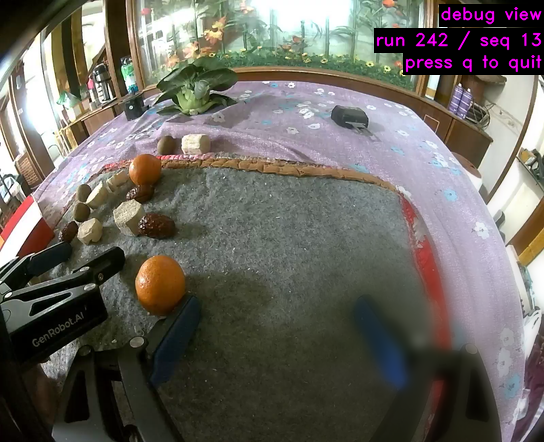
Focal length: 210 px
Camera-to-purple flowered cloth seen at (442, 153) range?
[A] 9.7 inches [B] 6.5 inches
[A] 9.7 inches
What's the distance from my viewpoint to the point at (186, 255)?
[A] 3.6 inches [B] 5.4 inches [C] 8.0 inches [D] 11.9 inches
[B] 5.4 inches
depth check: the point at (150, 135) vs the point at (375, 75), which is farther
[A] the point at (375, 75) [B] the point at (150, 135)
[A] the point at (375, 75)
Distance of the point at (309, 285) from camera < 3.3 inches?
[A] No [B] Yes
[A] No
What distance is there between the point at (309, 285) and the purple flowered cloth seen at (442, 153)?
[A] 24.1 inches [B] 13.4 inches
[B] 13.4 inches
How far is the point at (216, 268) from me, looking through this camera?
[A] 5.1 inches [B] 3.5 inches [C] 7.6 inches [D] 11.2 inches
[A] 5.1 inches
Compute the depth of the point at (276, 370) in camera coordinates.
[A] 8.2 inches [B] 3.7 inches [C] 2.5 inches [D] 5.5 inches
[B] 3.7 inches
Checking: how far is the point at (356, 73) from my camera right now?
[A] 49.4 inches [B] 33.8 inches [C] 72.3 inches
[B] 33.8 inches
